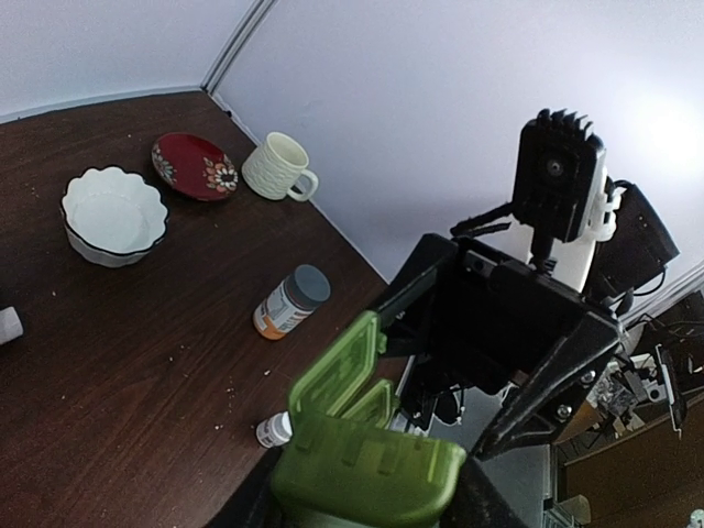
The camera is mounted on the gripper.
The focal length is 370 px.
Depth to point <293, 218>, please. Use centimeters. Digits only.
66.7
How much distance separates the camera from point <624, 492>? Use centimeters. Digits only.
190.0
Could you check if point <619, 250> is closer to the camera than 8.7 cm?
No.
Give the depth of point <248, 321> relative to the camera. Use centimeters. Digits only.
47.0
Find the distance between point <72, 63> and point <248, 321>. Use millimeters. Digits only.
495
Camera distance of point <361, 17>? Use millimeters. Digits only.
601
